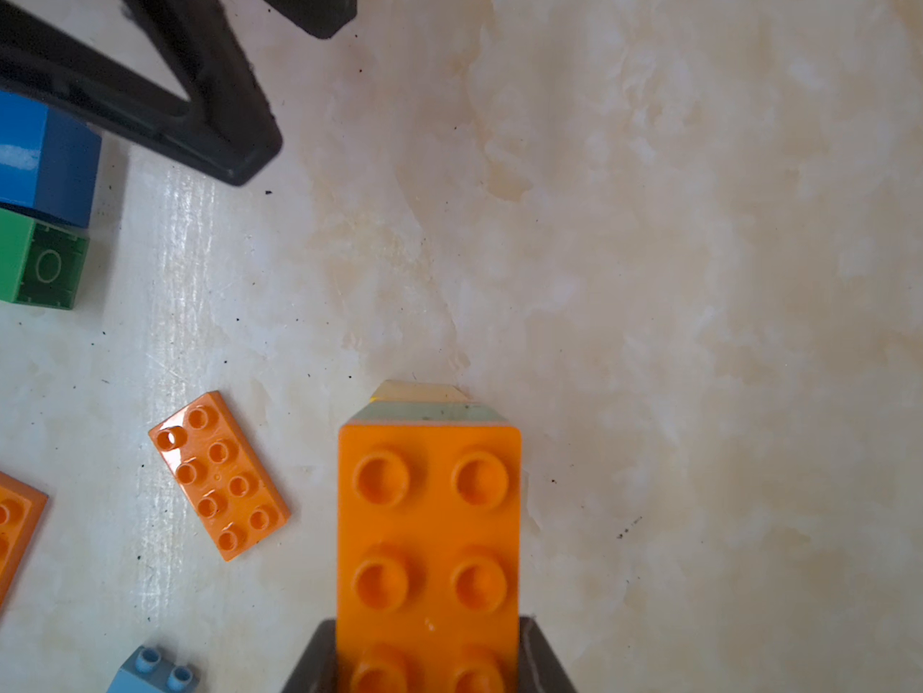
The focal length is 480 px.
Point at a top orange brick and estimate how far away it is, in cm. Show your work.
Pixel: (199, 441)
Opposite edges: (181, 410), (261, 540)
Apparent span = √((261 − 181)² + (540 − 410)²) = 153 px
Actual span ≈ 6.3 cm
Distance = focal length × actual span ÷ apparent span = 480 × 6.3 ÷ 153 = 19.8 cm
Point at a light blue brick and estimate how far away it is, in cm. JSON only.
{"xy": [151, 690], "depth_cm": 20.8}
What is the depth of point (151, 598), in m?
0.223
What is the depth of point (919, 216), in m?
0.229
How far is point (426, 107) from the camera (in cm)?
21.9
